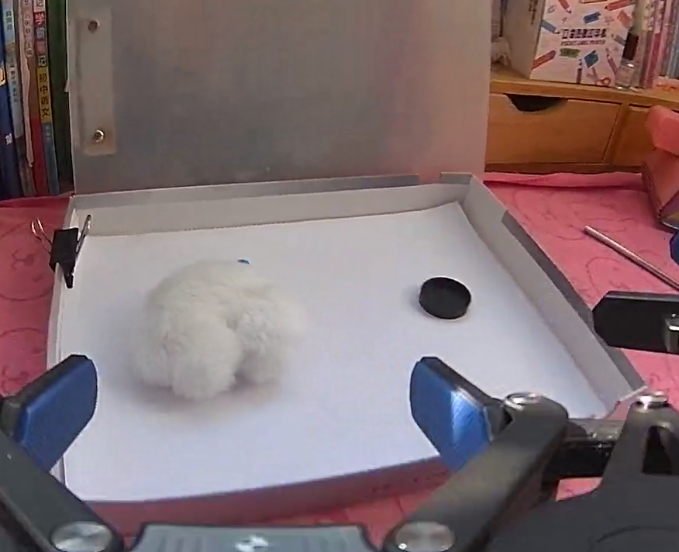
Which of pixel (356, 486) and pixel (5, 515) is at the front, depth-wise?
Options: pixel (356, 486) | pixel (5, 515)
pixel (5, 515)
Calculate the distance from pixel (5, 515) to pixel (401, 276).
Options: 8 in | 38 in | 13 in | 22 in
13 in
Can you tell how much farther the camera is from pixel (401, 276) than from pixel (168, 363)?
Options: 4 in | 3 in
4 in
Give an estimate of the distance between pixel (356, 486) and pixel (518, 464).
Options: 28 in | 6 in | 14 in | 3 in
6 in
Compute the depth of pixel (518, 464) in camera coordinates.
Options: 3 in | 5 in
3 in
